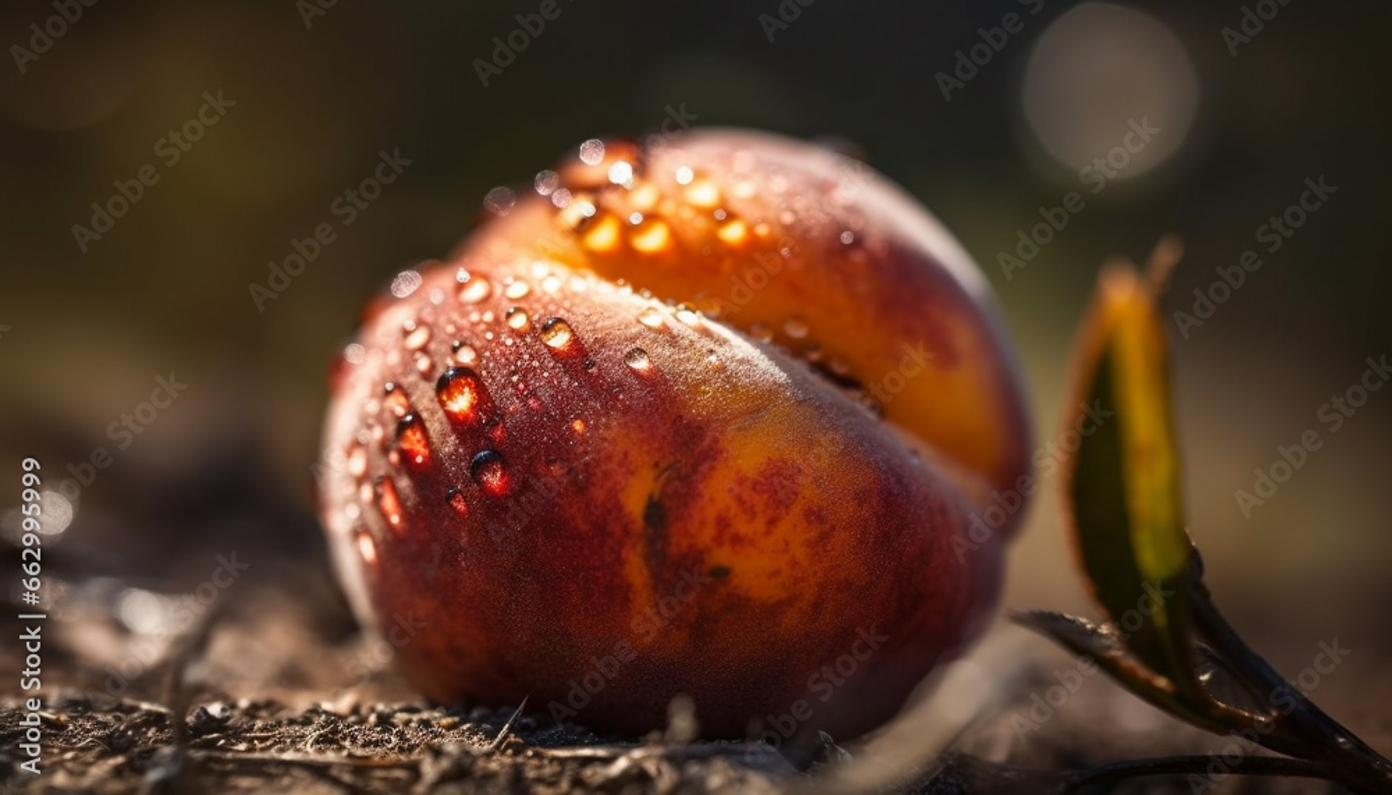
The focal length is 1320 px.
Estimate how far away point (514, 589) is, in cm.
13.5
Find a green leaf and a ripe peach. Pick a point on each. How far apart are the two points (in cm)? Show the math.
Green leaf: pixel (1129, 481), depth ≈ 11.7 cm
Ripe peach: pixel (682, 444), depth ≈ 13.1 cm
Gap across the image ≈ 4.0 cm
Depth gap = 13.1 - 11.7 = 1.4 cm
Distance = sqrt(gap across the image^2 + depth gap^2) = sqrt(4.0^2 + 1.4^2) = 4.2 cm
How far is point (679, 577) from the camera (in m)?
0.13
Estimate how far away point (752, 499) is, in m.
0.13
